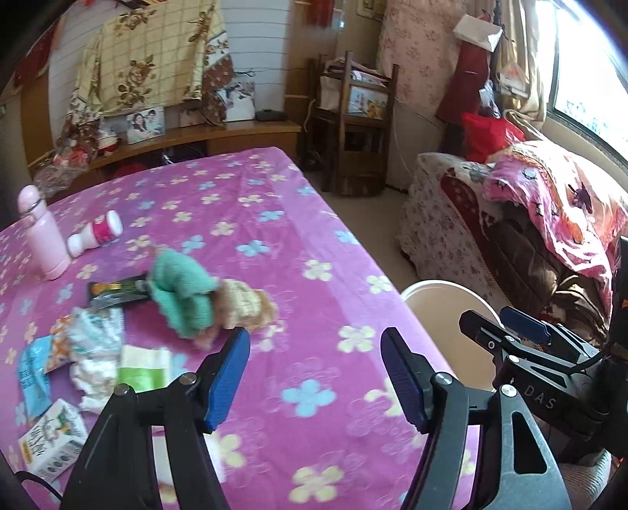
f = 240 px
### How far into the scene is the point at (141, 231), counting from the camera? No need to be exact.
It's roughly 33 cm from the lens.

### The point at (424, 171) vs the point at (223, 276): is the first one farther from the camera? Yes or no?
yes

### Between the point at (413, 432) and the point at (223, 276), what's the distance? No need to be exact.
27 cm or so.

